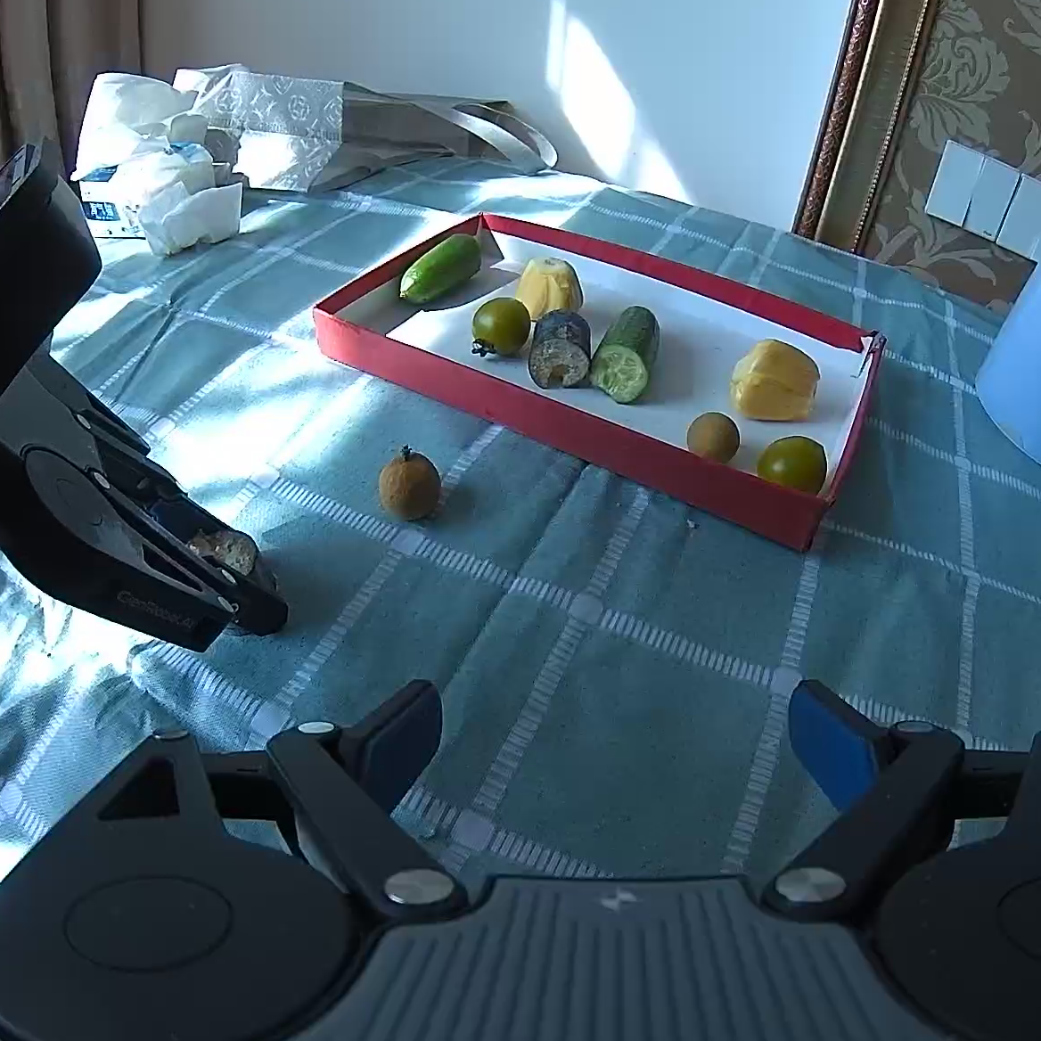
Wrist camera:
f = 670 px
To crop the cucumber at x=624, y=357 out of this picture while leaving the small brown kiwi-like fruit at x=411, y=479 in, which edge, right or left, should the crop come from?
right
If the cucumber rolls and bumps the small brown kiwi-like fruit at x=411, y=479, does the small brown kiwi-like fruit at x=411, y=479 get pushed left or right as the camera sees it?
left
